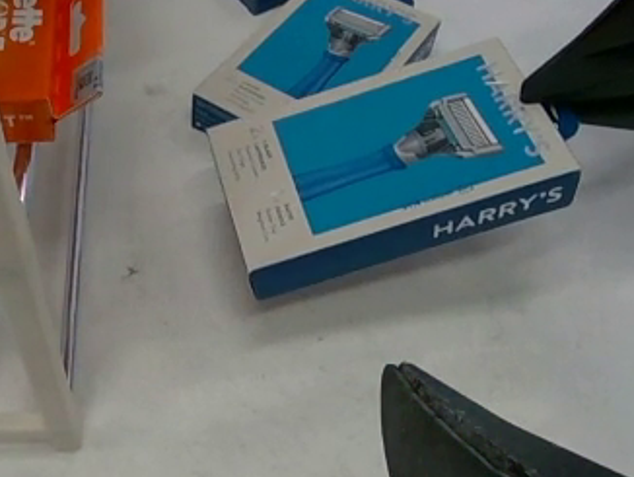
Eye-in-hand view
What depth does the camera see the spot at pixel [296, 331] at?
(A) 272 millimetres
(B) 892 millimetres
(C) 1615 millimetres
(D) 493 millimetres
(D) 493 millimetres
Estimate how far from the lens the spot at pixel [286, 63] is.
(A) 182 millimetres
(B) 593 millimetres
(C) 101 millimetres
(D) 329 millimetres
(B) 593 millimetres
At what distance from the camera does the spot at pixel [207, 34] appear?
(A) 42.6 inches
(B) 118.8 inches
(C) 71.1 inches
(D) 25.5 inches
(D) 25.5 inches
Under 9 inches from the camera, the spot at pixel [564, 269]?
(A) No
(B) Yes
(A) No
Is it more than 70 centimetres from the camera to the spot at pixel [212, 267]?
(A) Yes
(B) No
(B) No
